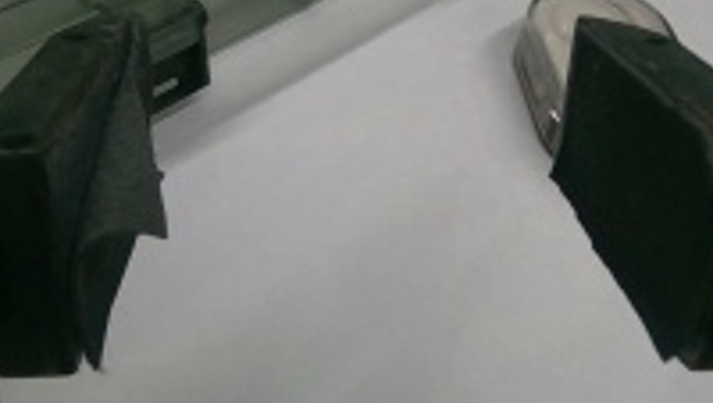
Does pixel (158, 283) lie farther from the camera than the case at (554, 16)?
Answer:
No
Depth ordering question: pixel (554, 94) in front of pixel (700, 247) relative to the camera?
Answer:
No
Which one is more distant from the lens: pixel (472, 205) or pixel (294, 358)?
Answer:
Pixel (472, 205)
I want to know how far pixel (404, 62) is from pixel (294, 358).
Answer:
Approximately 9.4cm
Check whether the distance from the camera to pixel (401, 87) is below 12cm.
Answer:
No
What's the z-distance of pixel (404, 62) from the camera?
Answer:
Approximately 21.3cm
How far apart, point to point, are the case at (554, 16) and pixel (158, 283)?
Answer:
Approximately 12.4cm
